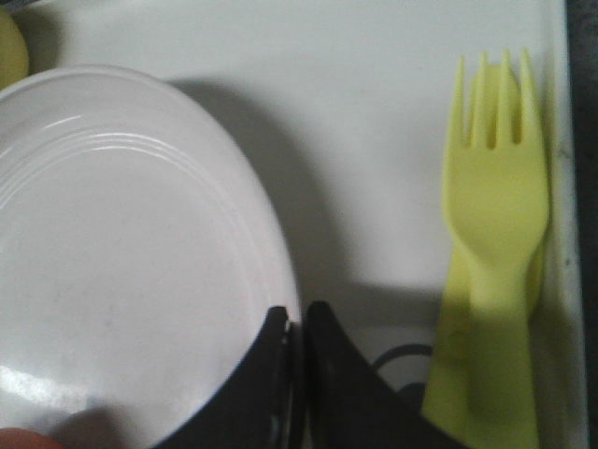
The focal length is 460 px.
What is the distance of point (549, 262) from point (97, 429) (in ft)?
0.482

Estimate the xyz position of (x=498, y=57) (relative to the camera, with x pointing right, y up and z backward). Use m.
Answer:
(0.057, 0.044, -0.131)

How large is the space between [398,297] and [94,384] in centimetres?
10.8

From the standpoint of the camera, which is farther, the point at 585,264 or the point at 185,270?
the point at 185,270

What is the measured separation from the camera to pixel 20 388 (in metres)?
0.172

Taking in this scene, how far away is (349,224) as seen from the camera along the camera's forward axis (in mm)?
142

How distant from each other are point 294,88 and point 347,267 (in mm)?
69

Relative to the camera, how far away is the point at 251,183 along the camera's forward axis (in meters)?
0.147

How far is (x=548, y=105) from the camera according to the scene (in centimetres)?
11.5

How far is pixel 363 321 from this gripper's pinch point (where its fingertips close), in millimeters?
22

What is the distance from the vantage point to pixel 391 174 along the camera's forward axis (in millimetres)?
140

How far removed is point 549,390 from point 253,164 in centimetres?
11.0

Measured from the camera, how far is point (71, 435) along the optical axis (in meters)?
0.158

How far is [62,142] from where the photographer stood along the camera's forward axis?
182 mm

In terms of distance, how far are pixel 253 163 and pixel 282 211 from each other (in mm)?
23

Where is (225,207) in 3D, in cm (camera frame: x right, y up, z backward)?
(-2.3, 0.2, -15.2)

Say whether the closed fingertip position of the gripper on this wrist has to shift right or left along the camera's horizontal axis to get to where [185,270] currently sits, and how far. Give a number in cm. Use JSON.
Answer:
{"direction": "left", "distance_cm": 4.0}

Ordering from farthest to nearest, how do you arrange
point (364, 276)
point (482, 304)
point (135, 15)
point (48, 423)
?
point (135, 15), point (48, 423), point (364, 276), point (482, 304)

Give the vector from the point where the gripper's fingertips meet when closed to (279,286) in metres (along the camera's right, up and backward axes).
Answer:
(-0.008, 0.011, -0.017)

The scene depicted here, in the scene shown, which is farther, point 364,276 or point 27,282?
point 27,282

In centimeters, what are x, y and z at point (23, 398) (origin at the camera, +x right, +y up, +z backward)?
(-10.0, -6.8, -17.0)

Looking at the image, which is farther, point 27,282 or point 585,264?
point 27,282

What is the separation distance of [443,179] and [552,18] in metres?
0.049

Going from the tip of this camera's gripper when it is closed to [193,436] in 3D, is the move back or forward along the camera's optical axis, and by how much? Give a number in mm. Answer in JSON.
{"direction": "back", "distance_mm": 53}

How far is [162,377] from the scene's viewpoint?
150 mm

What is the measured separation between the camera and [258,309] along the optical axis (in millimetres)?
140

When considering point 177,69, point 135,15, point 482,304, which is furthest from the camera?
point 135,15
